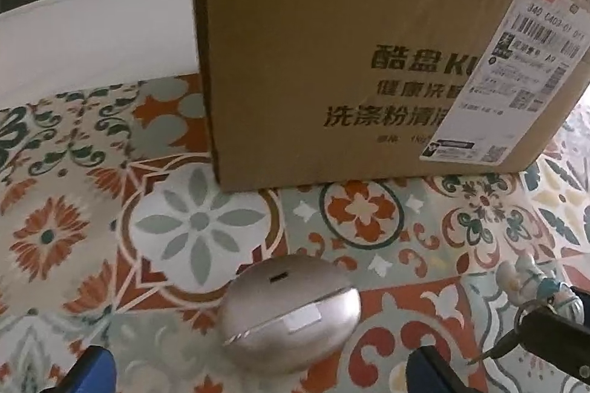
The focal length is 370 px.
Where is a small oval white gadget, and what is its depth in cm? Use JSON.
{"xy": [287, 311], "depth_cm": 14.7}
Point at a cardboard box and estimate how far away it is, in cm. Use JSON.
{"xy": [347, 14], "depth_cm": 11.6}
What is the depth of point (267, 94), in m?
0.148
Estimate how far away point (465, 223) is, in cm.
20.7
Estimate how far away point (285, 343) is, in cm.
14.4
